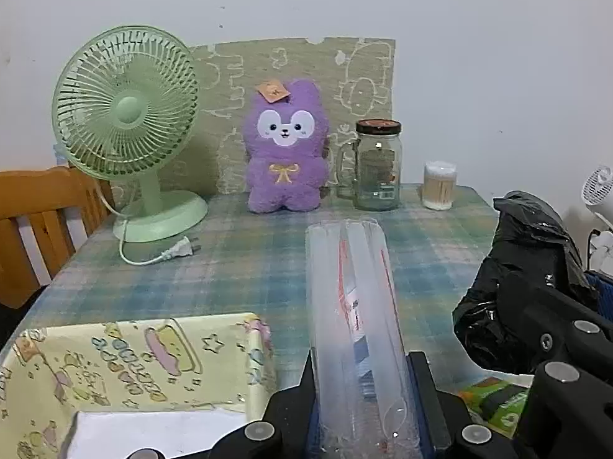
For the purple plush toy versus the yellow cartoon-print fabric box at (212, 360) in the camera frame, the vertical direction is up.
The vertical direction in the picture that takes the green desk fan to the yellow cartoon-print fabric box at (212, 360) is down.
With the camera unmoved, the horizontal direction the green desk fan must move in to be centred is right.
Moving the purple plush toy over to the green desk fan requires a horizontal shift in the frame to the left.
the depth move for the green desk fan to reach the purple plush toy, relative to the camera, is farther
toward the green desk fan, the camera-relative depth direction for the yellow cartoon-print fabric box at (212, 360): farther
